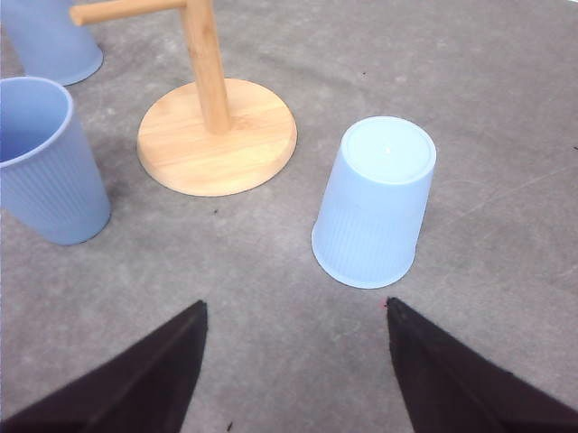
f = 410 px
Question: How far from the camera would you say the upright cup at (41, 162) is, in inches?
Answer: The upright cup at (41, 162) sits about 9.8 inches away.

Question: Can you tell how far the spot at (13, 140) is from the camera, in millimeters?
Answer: The spot at (13, 140) sits about 300 millimeters away.

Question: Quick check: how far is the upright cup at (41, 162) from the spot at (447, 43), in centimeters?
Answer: About 45.3 centimeters apart.

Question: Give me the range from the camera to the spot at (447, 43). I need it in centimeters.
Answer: Roughly 49.5 centimeters from the viewpoint.

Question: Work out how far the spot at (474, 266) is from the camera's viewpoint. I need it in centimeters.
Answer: Maybe 32.3 centimeters.

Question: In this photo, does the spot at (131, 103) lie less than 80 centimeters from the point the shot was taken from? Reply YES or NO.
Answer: YES

